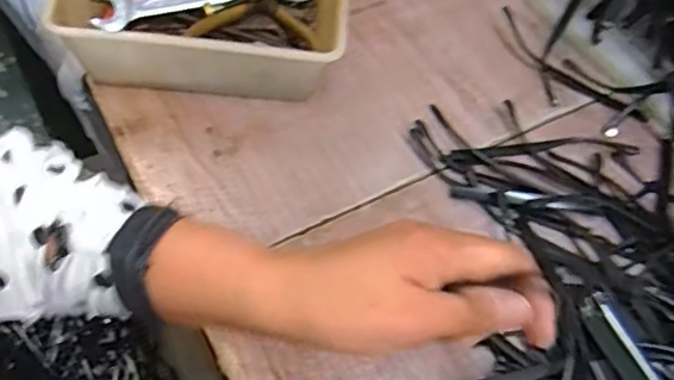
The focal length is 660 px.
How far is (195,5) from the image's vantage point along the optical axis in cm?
50.1

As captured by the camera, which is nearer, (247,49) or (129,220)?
(129,220)

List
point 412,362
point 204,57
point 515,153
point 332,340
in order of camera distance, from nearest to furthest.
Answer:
1. point 332,340
2. point 412,362
3. point 204,57
4. point 515,153

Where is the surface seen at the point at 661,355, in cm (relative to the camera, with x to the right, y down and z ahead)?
(18.5, 9.5, 40.5)

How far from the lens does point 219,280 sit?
0.289 metres

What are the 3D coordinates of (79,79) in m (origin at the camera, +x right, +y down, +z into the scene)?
(-0.201, -0.086, 0.498)

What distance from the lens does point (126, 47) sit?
1.443 ft

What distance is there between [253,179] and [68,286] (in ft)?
0.597

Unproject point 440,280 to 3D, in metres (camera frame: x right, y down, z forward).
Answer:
(0.043, 0.039, 0.293)

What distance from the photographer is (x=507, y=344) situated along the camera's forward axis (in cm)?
41.2

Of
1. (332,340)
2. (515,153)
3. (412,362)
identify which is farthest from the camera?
(515,153)

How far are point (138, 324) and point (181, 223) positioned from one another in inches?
33.99

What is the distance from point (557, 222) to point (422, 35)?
0.188 meters

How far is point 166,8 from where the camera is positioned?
0.498 m

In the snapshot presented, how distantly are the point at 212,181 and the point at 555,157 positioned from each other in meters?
0.248

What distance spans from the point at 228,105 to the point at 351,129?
3.70 inches

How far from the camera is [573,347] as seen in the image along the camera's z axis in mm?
392

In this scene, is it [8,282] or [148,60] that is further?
[148,60]

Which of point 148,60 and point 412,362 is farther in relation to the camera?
point 148,60

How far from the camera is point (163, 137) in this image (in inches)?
18.60

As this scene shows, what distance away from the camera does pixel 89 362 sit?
1.029 m

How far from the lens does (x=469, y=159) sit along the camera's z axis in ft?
1.610

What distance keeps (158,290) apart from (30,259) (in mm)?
60
